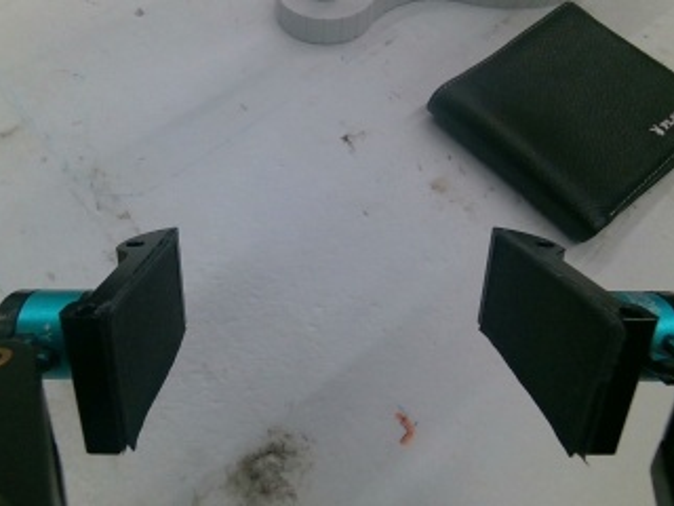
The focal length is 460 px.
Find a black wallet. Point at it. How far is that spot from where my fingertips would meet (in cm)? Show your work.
Where the fingertips would meet: at (332, 283), depth ≈ 11.4 cm
Black wallet: at (569, 110), depth ≈ 21.9 cm
Forward = object depth − fingertip depth = 21.9 − 11.4 = 10.5 cm
Right of the fingertips ≈ 12.4 cm
Down from the fingertips ≈ -7.6 cm
Straight-line distance = √(forward² + right² + down²) = √(10.5² + 12.4² + (-7.6)²) = 17.9 cm
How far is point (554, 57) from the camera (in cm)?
23.3
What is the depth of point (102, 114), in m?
0.24
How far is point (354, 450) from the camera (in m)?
0.17
